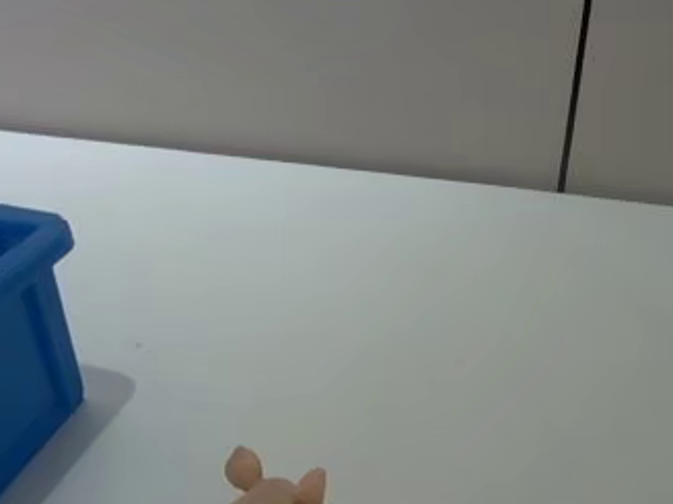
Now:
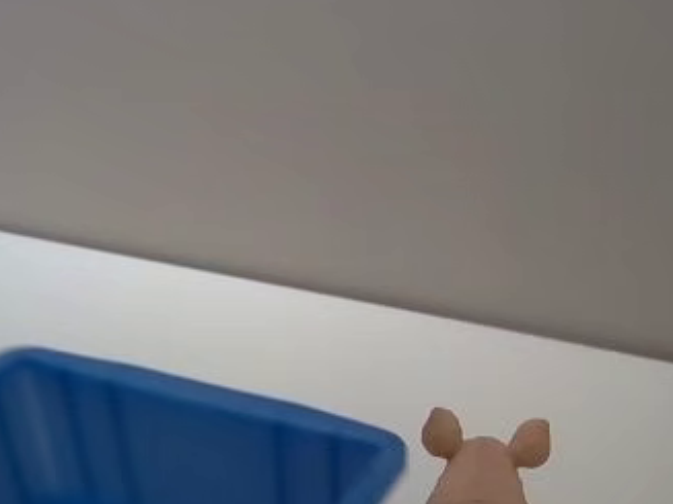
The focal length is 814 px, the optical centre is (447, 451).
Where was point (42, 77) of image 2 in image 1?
out of view
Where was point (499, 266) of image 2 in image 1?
[252, 90]
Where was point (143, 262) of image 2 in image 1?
out of view
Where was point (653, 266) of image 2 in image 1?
[405, 75]
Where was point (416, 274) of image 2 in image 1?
[170, 108]
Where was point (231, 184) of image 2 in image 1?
out of view
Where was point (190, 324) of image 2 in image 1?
out of view
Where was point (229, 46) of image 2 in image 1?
out of view
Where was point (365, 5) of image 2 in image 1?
out of view
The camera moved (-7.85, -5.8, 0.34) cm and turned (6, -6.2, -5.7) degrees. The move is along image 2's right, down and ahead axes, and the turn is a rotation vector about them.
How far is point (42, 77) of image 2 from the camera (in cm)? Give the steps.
In image 1: out of view, so can't triangulate
Depth ≈ 54.3 cm
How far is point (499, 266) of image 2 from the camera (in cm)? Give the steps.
In image 1: (252, 90)
Lens distortion: small
Without the rotation = (252, 90) rotated by (-6, 6.2, 5.7) degrees = (379, 181)
Shift in x = 379 - 499 = -120 px
Pixels from centre = 379 - 447 = -68 px
Depth = (focal length * move right - pixels from centre * move ahead) / shift = (814 * (-7.85) - (-68) * 0.34) / (-120) = (-6389.9 - (-23.12)) / (-120) = -6366.78 / (-120) = 53.1 cm
